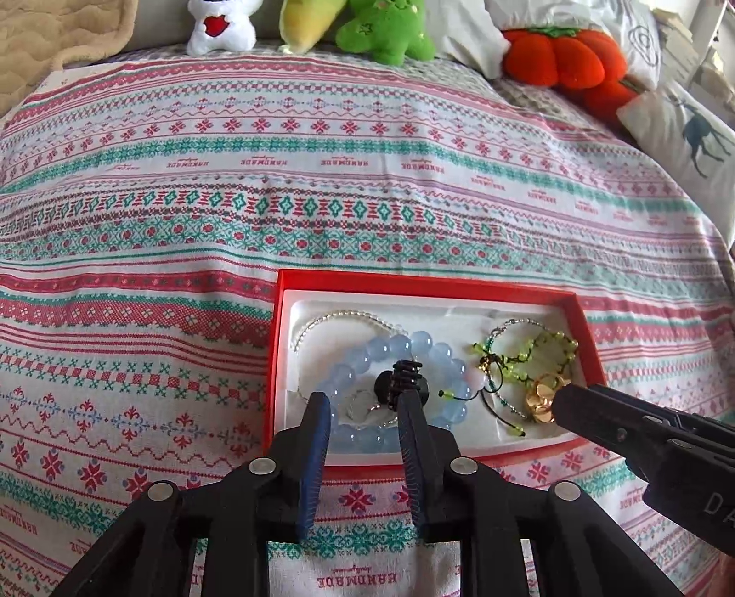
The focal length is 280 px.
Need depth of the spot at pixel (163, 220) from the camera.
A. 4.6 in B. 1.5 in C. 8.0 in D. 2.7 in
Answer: C
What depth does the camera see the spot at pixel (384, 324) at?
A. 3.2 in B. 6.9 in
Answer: B
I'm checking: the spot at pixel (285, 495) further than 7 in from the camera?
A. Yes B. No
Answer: B
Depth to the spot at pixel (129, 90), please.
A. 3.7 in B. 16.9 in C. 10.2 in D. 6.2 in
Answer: C
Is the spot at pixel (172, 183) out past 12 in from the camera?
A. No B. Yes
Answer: A
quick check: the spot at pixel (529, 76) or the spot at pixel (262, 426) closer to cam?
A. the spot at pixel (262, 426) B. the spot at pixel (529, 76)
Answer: A
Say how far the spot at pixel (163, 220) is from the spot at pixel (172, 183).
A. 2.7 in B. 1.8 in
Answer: B
